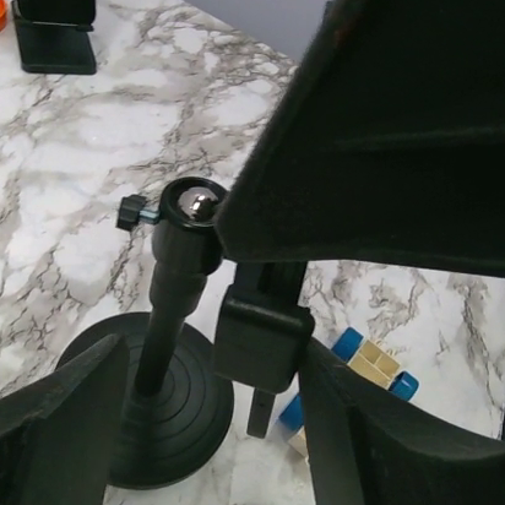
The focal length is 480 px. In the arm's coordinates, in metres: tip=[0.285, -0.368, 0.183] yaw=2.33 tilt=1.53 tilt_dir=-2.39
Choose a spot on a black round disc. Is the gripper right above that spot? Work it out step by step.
Black round disc: at (174, 429)
Where the gripper would land: (210, 349)
Gap right in the picture ≈ 0.008 m, ignoring height (the point only appears left of the landing spot because of the viewpoint)
Gap up in the picture ≈ 0.030 m, ignoring height (the point only appears below the landing spot because of the viewpoint)
Picture right, in the arm's axes = (cos(yaw), sin(yaw)) = (cos(2.33), sin(2.33)) = (-0.688, 0.725)
Picture up, in the arm's axes = (-sin(yaw), cos(yaw)) = (-0.725, -0.688)
Move = gap right * picture right + gap up * picture up = 0.008 * (-0.688, 0.725) + 0.030 * (-0.725, -0.688) = (-0.027, -0.015) m
New position = tip + move = (0.285, -0.368) + (-0.027, -0.015) = (0.258, -0.383) m
Length of the move = sqrt((-0.027)^2 + (-0.015)^2) = 0.031 m
Lined up (within 0.02 m)? 0.031 >= 0.02, so no
